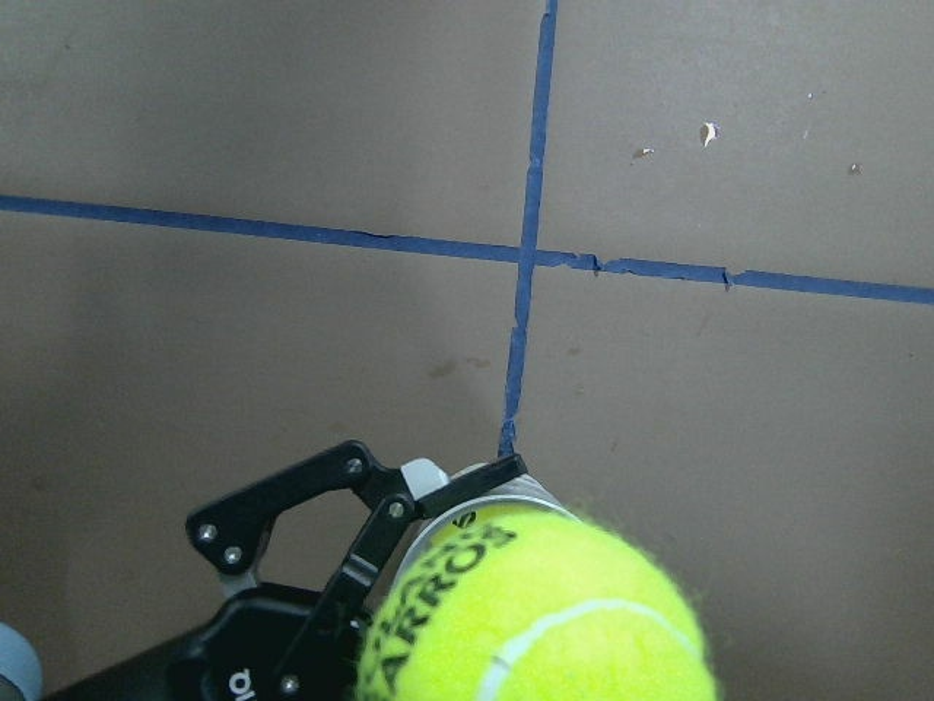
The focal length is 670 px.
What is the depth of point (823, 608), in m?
0.407
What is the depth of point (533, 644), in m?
0.135
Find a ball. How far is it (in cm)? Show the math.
Position in the image: (533, 605)
Opposite edges: (383, 606), (688, 606)
Size in pixels = 688 − 383 = 305 px
Physical size ≈ 6.8 cm
Depth = focal length × physical size ÷ size in pixels = 670 × 6.8 ÷ 305 = 14.9 cm
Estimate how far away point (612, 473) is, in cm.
41.6
